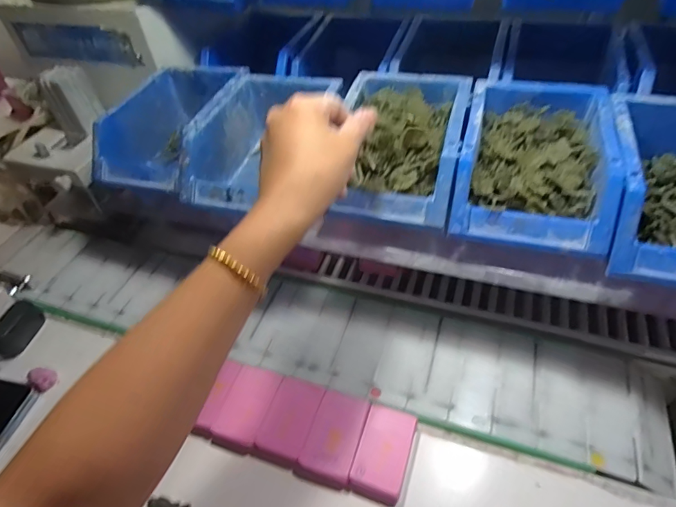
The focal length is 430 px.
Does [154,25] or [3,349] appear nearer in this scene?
[3,349]

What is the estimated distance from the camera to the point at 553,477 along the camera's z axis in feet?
1.166

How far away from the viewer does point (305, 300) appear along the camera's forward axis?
0.494m

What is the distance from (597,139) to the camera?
0.372 m

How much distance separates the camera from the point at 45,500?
20.4 cm

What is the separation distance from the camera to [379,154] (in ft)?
1.335

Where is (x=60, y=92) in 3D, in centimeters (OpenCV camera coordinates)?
(-34.5, -20.0, 53.2)

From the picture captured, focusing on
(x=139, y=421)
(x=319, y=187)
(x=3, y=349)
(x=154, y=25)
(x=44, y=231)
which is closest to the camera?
(x=139, y=421)

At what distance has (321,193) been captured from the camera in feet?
0.952

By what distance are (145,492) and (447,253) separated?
11.53 inches

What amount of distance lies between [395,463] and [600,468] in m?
0.171

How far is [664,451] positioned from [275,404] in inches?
13.71

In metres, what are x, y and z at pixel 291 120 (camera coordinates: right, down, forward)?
(-0.032, -0.093, 0.300)

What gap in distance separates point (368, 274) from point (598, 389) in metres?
0.261

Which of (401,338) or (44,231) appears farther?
(44,231)

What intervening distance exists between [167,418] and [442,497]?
0.780 ft

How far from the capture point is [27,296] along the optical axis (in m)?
0.526

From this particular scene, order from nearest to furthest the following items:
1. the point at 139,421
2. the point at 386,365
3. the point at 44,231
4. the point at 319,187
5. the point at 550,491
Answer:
the point at 139,421
the point at 319,187
the point at 550,491
the point at 386,365
the point at 44,231

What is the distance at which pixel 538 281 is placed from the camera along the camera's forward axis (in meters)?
0.366

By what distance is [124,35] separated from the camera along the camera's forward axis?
1.757 ft

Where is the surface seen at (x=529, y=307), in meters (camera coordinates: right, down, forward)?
(0.208, 0.059, 0.464)

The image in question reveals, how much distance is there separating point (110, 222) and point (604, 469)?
24.77 inches

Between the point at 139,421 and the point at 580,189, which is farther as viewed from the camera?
the point at 580,189
